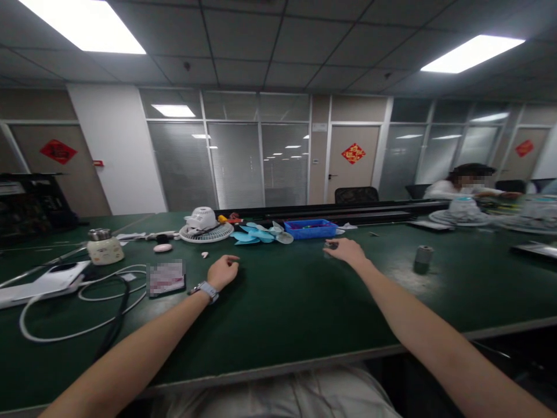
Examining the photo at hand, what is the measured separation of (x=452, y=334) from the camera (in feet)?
0.839

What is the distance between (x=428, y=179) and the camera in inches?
176.67

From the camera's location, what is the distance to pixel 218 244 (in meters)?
0.689

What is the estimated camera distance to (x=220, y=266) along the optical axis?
1.398 feet

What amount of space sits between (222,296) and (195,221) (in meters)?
0.390

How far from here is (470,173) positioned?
188.7 centimetres

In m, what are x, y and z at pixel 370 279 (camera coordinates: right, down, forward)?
(0.179, 0.186, 0.366)

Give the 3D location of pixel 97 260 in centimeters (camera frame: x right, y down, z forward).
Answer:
(-52.7, 19.9, 49.5)

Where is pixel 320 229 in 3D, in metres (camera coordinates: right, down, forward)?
(0.165, 0.110, 0.736)

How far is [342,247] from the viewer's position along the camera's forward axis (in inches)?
18.67

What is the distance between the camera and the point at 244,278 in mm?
441

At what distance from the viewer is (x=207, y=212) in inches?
27.43

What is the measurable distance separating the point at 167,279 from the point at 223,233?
1.095 feet

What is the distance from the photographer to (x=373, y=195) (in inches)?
72.84
